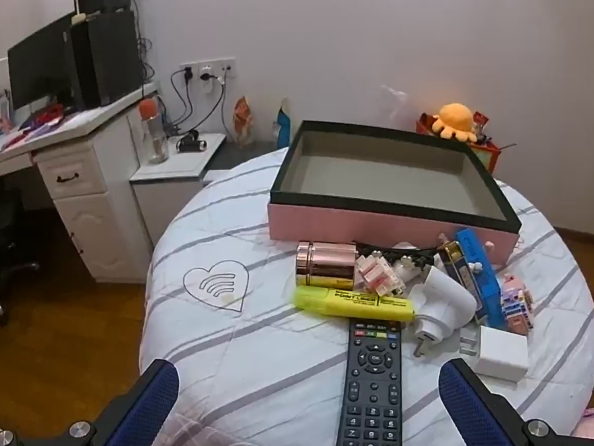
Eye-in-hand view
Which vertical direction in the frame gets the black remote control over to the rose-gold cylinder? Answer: up
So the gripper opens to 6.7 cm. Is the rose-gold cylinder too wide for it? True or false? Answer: false
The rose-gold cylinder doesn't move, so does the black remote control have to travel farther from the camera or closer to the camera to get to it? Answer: farther
